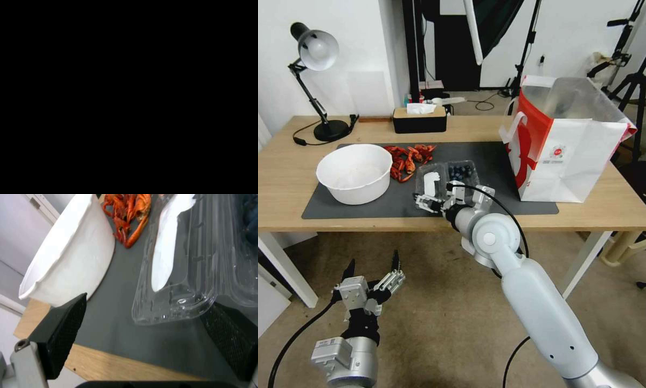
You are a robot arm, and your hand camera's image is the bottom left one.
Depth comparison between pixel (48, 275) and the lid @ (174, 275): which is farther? pixel (48, 275)
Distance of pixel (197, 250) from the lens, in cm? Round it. 14 cm
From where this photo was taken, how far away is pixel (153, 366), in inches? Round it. 5 in
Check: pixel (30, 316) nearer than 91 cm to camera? yes
